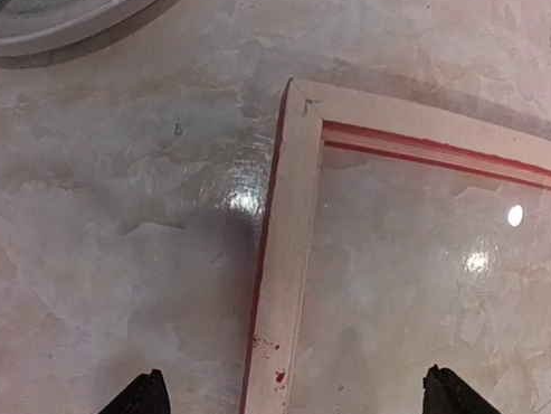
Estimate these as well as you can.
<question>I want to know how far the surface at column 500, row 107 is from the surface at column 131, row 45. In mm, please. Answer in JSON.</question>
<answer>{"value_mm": 186}</answer>
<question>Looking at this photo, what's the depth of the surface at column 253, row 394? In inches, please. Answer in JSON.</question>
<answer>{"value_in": 5.4}</answer>
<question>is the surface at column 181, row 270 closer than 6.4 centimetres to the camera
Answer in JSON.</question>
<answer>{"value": false}</answer>
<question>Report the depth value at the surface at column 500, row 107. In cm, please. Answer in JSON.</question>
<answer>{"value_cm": 18.0}</answer>
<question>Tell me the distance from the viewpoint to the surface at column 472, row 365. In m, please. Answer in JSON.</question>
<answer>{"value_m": 0.170}</answer>
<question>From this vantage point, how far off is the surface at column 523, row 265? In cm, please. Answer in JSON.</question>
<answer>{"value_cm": 17.6}</answer>
